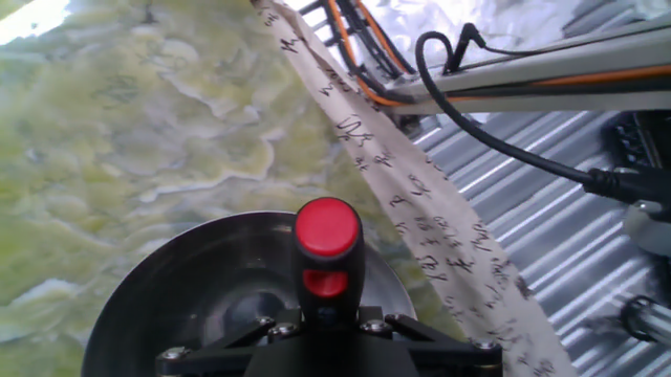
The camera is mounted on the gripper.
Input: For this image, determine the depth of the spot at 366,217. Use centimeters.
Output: The camera is 53.3 centimeters from the spot at 366,217.
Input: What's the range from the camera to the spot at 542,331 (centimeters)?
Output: Its depth is about 60.6 centimeters.
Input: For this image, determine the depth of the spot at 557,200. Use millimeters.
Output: Close to 593 millimeters.
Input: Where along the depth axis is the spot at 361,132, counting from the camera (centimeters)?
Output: 49.0 centimeters or so.
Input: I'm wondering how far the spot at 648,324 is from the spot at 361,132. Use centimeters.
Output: 42.6 centimeters or so.
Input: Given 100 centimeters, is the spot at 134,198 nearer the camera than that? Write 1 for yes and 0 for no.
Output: 1
